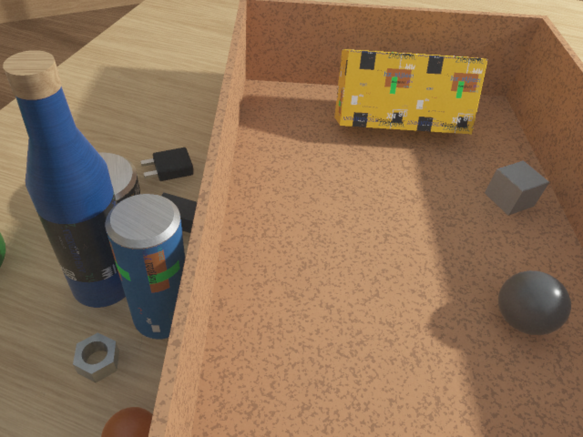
Operator: Say the depth of the cube at <516, 188>. (in mm)
Robot: 542 mm
Operator: Camera distance of the nut at <91, 348>, in mm?
Robot: 403 mm
Operator: How far apart are the plug at <169, 164> and the ball at <534, 302> in real space, point to point, in mm?
Robot: 393 mm
Operator: If I'm looking through this camera, how far away is the plug at <169, 164>, in mm?
Robot: 557 mm
Operator: Say the depth of the spot at pixel <208, 253>. (in mm)
Robot: 398 mm
Operator: the ball at <534, 302> further from lens than the spot at pixel <470, 183>
(Y/N)
Robot: N
